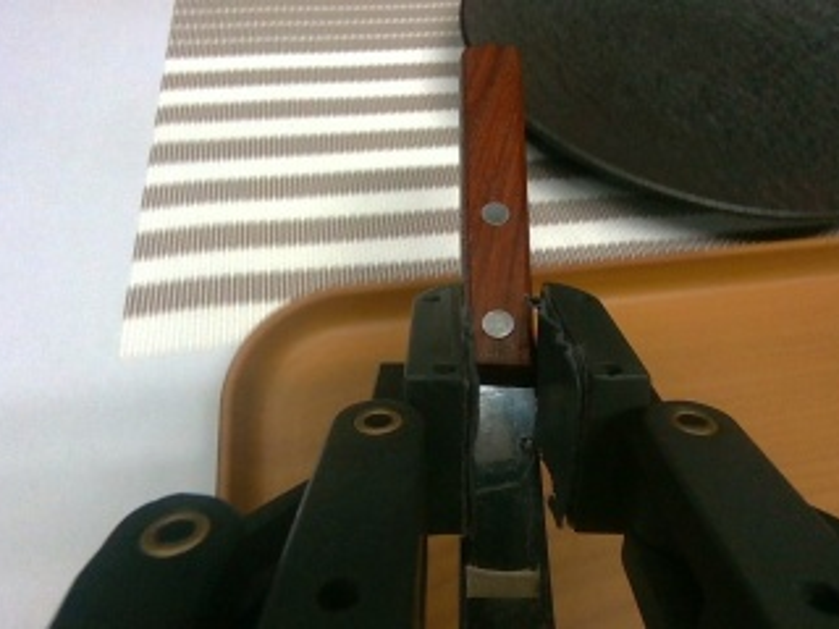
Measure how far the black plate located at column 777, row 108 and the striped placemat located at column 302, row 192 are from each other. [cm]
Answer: 20.0 cm
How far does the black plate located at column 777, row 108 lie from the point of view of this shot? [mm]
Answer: 240 mm
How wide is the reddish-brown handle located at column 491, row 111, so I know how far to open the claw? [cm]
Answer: 1.2 cm
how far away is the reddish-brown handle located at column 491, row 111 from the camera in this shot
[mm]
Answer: 123 mm
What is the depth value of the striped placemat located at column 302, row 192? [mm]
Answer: 207 mm
